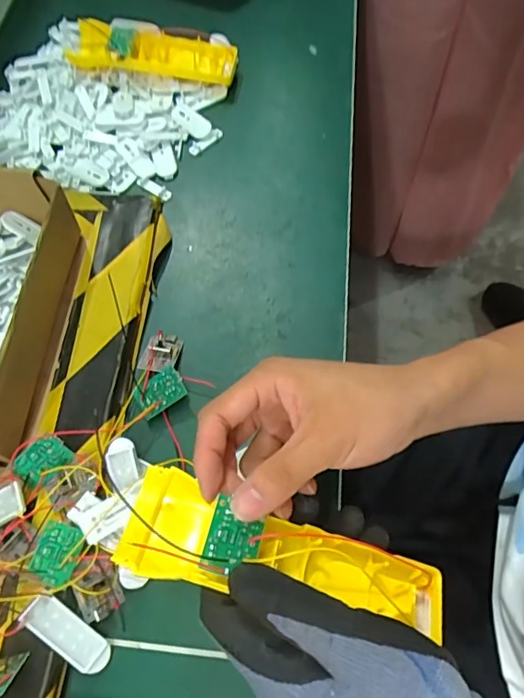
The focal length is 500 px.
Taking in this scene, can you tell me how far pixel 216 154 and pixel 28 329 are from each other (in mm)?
239

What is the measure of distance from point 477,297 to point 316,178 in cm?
91.4

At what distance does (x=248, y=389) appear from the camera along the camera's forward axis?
270 mm

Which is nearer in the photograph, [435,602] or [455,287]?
[435,602]

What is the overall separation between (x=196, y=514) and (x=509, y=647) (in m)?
0.271

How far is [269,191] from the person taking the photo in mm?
447

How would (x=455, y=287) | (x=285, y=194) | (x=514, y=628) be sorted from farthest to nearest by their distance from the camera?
(x=455, y=287)
(x=285, y=194)
(x=514, y=628)

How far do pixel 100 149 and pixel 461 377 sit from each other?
375 mm

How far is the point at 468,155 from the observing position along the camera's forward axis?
36.61 inches

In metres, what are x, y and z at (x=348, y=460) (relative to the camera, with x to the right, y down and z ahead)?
(0.043, 0.056, 0.252)

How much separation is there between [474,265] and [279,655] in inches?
48.29

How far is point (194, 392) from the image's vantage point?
1.227ft

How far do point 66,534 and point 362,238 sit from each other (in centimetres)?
94.9

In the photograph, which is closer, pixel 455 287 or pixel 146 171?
pixel 146 171

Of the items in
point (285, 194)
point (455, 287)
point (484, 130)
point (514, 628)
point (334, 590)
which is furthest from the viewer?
point (455, 287)

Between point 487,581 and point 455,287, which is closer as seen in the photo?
point 487,581

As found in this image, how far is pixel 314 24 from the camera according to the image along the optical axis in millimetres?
525

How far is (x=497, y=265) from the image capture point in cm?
128.4

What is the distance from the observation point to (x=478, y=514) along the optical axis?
0.403 meters

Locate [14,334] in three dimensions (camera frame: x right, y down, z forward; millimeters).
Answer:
(-159, -10, 324)

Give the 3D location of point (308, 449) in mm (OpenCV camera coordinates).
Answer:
(23, 49, 246)

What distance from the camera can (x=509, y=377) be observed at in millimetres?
307

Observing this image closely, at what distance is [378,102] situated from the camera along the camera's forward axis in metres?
0.818
